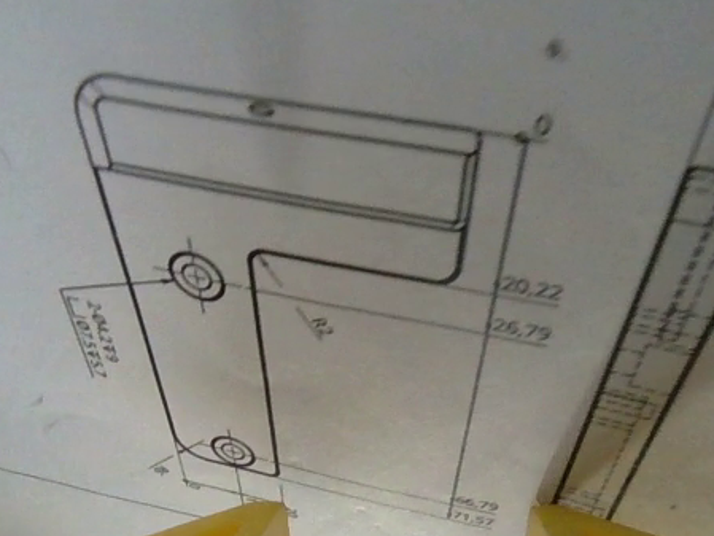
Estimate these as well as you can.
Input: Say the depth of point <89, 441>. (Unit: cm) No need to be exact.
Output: 11 cm
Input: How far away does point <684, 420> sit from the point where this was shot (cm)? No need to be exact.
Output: 7 cm
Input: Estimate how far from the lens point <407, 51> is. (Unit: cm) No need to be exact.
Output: 5 cm
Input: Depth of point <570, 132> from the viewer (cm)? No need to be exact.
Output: 5 cm
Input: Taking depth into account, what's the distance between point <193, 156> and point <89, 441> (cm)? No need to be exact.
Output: 6 cm
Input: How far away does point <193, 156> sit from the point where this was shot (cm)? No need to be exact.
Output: 6 cm
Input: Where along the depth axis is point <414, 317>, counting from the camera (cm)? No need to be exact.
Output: 7 cm
